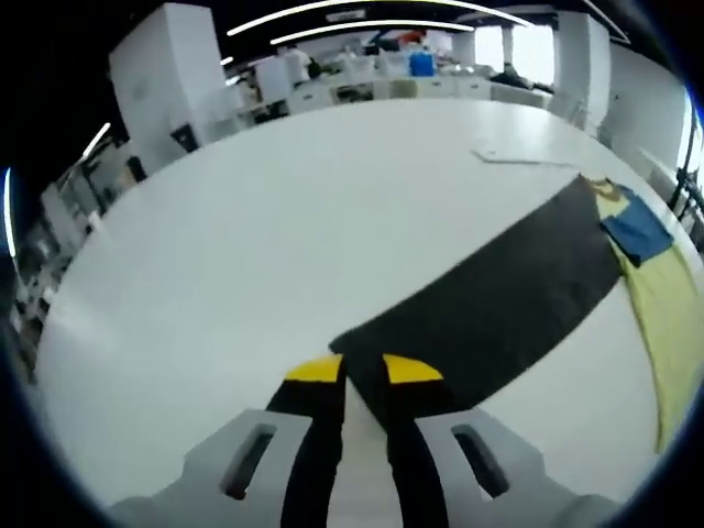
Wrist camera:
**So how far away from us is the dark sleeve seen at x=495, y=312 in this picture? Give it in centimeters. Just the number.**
14.6

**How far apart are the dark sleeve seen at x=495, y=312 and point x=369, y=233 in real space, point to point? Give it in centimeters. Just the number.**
13.5

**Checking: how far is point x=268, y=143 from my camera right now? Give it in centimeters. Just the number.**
51.9

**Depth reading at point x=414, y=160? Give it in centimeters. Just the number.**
32.7

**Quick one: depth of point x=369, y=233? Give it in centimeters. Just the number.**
22.5

